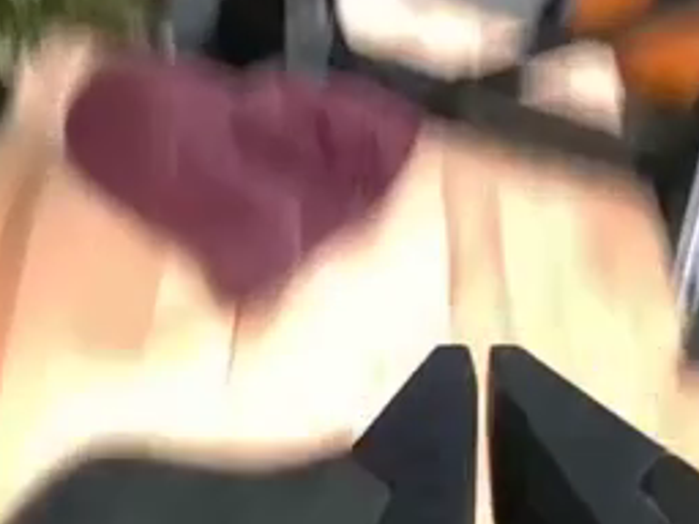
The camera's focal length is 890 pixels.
(1) What's the camera's distance to the spot at <55, 296>? No need to be exact.
Solution: Roughly 50cm.
(2) Please tell me whether the spot at <615, 124> or the spot at <416, 508> is farther from the camera.
Solution: The spot at <615, 124>.
(3) From where this photo was taken, how far away is the spot at <266, 28>? No need to be exact.
Solution: Roughly 65cm.
(4) Measure the straight-line distance from the spot at <263, 367> to the spot at <55, 296>. No need to be exact.
Solution: Roughly 12cm.
(5) the depth at the spot at <217, 353>? No need to be exact.
Solution: Roughly 51cm.
(6) the depth at the spot at <263, 367>? No need to be exact.
Solution: Roughly 51cm.
